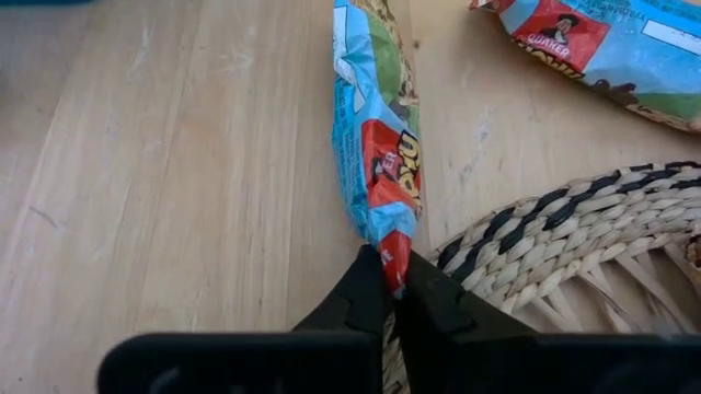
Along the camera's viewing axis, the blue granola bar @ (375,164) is 3.8 inches out.
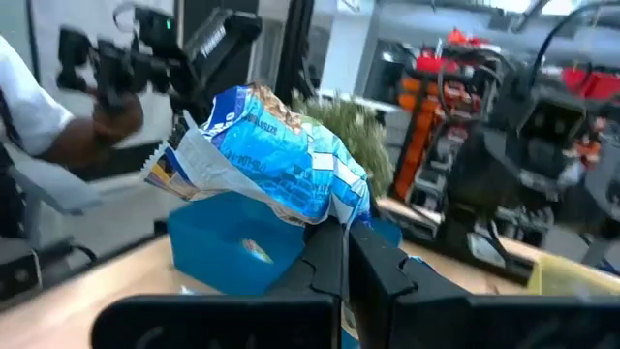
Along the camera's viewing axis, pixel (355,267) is 3.3 inches out.
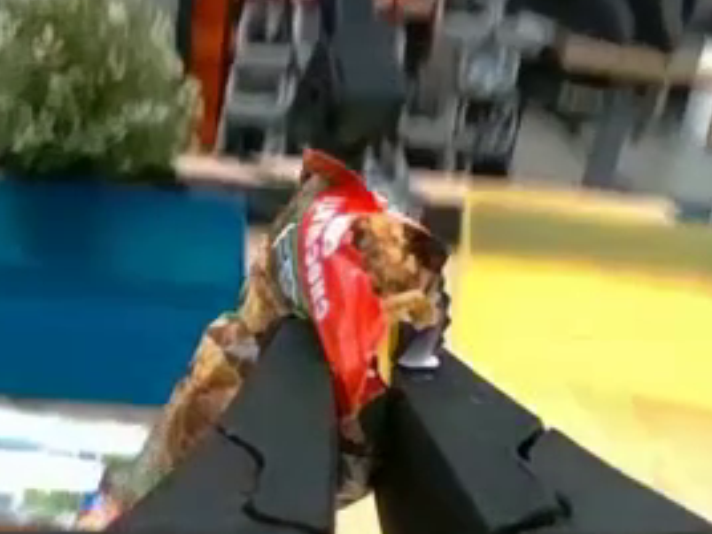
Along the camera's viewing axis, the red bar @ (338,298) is 3.7 inches out.
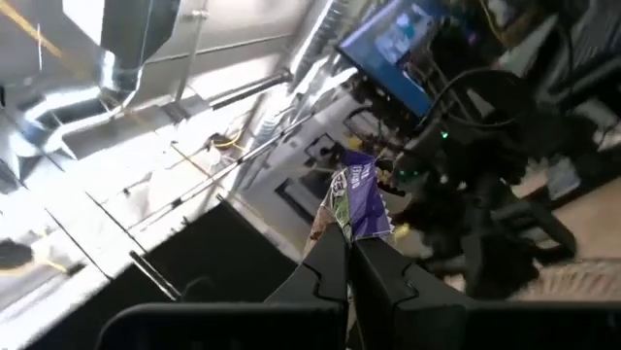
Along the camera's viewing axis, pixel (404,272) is 2.7 inches out.
